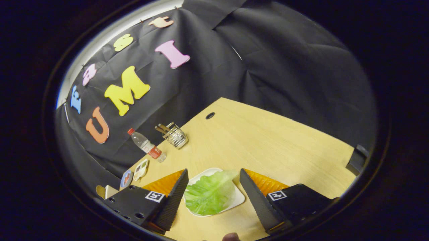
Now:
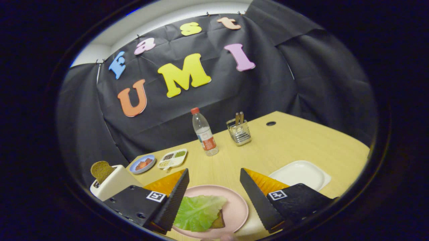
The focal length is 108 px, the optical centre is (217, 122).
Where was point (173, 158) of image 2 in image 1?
[140, 169]
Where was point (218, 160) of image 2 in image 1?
[165, 166]
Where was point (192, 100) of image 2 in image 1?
[141, 112]
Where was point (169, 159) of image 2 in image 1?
[138, 170]
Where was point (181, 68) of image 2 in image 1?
[121, 86]
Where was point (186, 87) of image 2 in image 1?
[132, 102]
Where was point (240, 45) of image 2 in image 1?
[171, 41]
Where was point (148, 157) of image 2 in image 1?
[128, 172]
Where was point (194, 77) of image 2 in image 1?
[135, 89]
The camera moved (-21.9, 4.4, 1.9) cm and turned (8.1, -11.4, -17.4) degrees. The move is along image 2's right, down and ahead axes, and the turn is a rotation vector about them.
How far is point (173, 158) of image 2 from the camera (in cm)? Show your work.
In image 1: (140, 169)
Lens distortion: too large to triangulate
Depth ≈ 49.2 cm
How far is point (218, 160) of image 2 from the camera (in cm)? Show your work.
In image 1: (165, 166)
Lens distortion: too large to triangulate
Depth ≈ 39.3 cm
